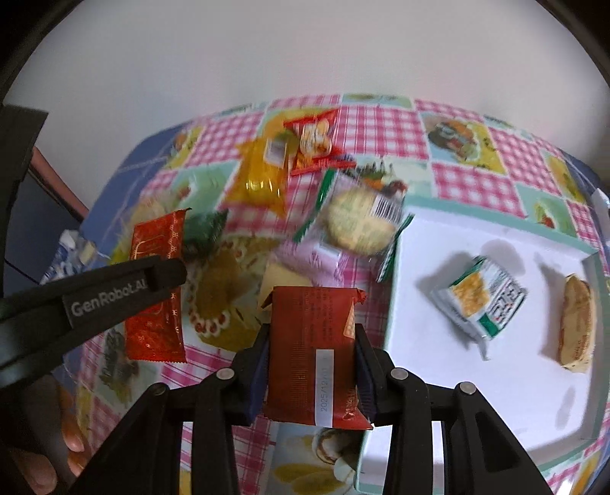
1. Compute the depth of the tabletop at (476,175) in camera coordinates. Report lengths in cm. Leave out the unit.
21.6
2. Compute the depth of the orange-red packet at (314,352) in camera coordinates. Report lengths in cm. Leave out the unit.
10.0
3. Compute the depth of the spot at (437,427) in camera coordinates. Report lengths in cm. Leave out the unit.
12.4
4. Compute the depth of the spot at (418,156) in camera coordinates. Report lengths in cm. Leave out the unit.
24.0
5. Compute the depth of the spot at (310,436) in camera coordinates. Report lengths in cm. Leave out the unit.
14.3
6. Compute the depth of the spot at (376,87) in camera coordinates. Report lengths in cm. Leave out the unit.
29.9
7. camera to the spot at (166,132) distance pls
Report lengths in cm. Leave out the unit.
43.6
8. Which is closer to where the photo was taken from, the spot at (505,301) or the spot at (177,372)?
spot at (505,301)
